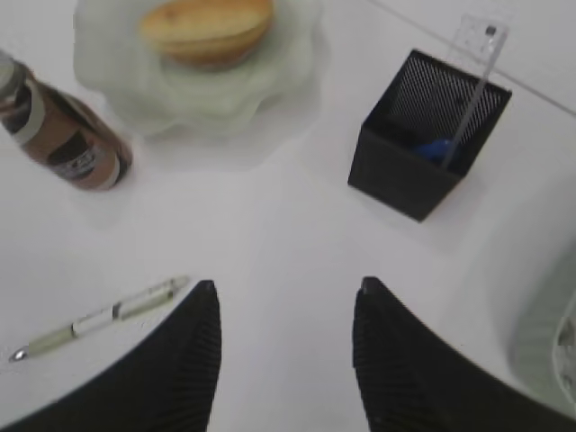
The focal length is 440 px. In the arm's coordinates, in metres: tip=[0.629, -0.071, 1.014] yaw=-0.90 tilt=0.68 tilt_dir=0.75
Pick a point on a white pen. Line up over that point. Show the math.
White pen: pixel (147, 301)
Going straight down, the gripper lands at: (300, 304)
Offset right in the picture ~ -0.125 m
Offset up in the picture ~ 0.005 m
Picture right, in the arm's axes = (cos(yaw), sin(yaw)) = (cos(-0.90), sin(-0.90)) = (0.622, -0.783)
Picture up, in the arm's axes = (-sin(yaw), cos(yaw)) = (0.783, 0.622)
Move = offset right * picture right + offset up * picture up = -0.125 * (0.622, -0.783) + 0.005 * (0.783, 0.622) = (-0.074, 0.101) m
New position = tip + move = (0.629, -0.071) + (-0.074, 0.101) = (0.555, 0.030) m
Length of the move = sqrt((-0.074)**2 + 0.101**2) = 0.125 m
Already lined up (within 0.02 m)? 0.125 >= 0.02, so no
